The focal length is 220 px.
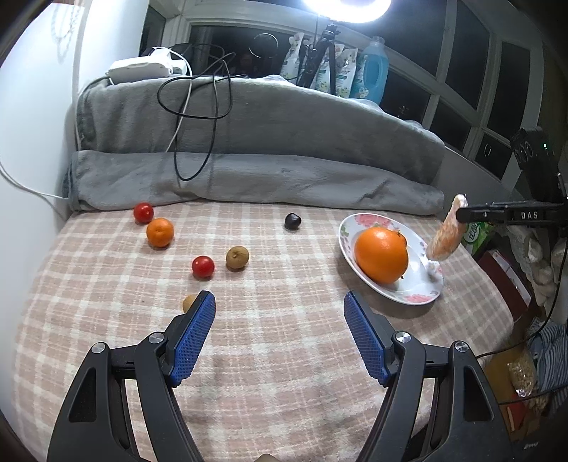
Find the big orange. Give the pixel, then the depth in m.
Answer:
[382,254], 0.230 m

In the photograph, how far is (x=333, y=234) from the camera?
336mm

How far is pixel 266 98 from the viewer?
30.2 cm

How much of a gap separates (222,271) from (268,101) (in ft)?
0.885

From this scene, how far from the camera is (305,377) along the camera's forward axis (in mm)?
162

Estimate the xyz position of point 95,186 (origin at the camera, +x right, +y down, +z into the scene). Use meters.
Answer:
(-0.302, -0.081, 0.255)

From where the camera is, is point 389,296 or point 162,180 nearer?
point 389,296

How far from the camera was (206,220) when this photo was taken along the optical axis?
303 millimetres

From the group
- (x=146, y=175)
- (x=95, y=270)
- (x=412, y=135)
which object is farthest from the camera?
(x=412, y=135)

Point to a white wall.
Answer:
(32, 141)

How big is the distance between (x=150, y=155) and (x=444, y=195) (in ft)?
2.513

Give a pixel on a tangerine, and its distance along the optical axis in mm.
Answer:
(160, 232), 237 mm

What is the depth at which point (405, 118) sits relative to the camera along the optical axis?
3.685 ft

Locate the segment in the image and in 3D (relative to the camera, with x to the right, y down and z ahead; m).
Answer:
[445, 232], at (0.198, -0.004, 0.207)

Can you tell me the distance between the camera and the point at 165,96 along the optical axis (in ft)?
0.850

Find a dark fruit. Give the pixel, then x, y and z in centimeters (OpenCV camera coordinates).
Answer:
(293, 220), at (2.0, -2.2, 31.9)

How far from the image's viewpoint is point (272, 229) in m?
0.319

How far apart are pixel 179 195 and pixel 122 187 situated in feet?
0.341

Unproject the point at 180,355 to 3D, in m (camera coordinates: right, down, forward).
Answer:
(-0.038, 0.045, 0.068)

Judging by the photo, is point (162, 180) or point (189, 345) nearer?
point (189, 345)

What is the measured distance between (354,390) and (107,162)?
0.462 meters

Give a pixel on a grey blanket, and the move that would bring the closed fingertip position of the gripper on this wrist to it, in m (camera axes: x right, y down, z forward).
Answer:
[248, 149], offset (-0.054, -0.184, 0.224)

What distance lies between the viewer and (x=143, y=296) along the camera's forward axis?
19.1 cm
